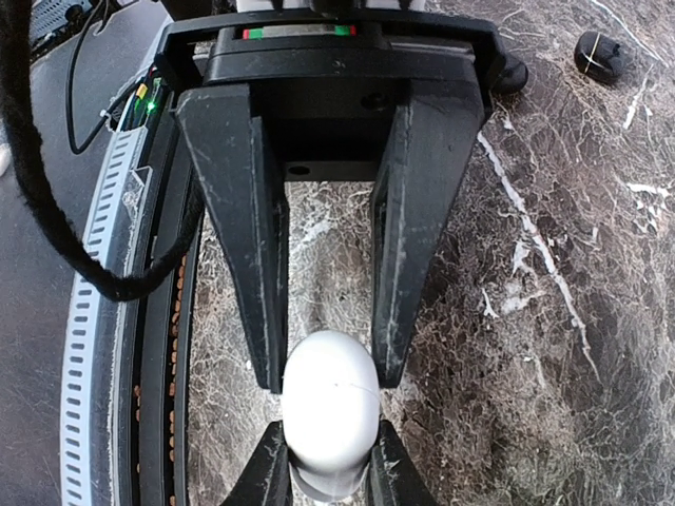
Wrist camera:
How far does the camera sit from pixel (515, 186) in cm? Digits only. 20.3
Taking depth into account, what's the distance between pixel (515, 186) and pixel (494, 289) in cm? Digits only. 6.9
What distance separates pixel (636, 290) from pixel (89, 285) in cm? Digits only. 38.8
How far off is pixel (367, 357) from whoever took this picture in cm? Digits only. 8.5
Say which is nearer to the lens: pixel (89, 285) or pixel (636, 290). pixel (636, 290)
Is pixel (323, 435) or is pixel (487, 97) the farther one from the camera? pixel (487, 97)
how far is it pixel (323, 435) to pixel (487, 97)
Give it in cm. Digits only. 10.6
